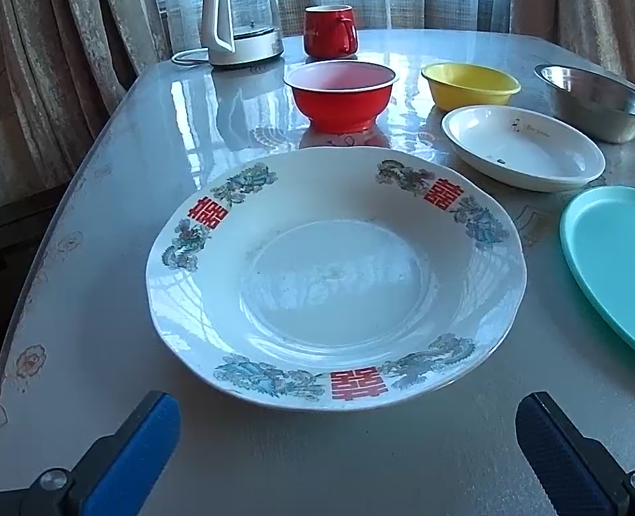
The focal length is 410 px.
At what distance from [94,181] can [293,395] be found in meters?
0.345

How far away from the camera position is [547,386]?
0.170 metres

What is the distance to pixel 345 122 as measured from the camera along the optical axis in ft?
1.212

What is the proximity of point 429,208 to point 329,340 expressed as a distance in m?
0.106

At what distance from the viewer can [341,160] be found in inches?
10.78

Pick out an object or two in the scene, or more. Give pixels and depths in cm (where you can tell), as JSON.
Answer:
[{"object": "yellow bowl", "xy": [471, 84]}, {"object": "glass kettle", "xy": [241, 22]}, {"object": "steel bowl", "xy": [597, 100]}, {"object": "small white dish", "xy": [524, 147], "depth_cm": 34.5}, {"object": "large white floral plate", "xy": [337, 275], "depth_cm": 22.7}, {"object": "red bowl", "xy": [341, 95], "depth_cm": 33.8}]

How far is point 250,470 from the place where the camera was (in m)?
0.156

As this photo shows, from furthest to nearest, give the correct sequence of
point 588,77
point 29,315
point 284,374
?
point 588,77, point 29,315, point 284,374

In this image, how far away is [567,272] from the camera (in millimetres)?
225

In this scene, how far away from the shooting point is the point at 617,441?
14.0cm

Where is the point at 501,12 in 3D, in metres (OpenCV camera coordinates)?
(0.546, -0.763, 0.975)

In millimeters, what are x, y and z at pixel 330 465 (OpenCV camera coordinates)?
(4, 88, 156)

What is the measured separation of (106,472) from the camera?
0.068 metres

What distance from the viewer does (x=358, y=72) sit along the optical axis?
16.20 inches

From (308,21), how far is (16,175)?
3.845ft

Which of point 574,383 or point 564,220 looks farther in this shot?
point 564,220

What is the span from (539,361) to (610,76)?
77.9cm

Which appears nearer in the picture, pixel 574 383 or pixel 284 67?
pixel 574 383
